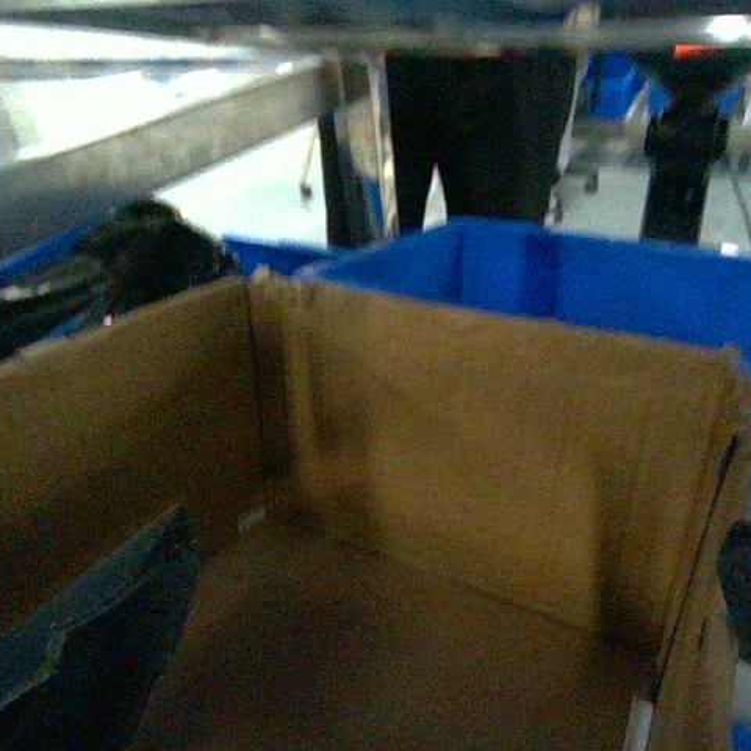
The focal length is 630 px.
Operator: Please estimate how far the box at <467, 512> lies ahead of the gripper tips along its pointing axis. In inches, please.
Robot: The box at <467, 512> lies ahead of the gripper tips, along the gripper axis, by 8.8 inches.
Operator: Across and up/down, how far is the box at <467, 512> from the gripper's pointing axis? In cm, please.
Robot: Aligning the claw with the box at <467, 512> in the tool frame takes 3.1 centimetres to the right and 19.7 centimetres down.
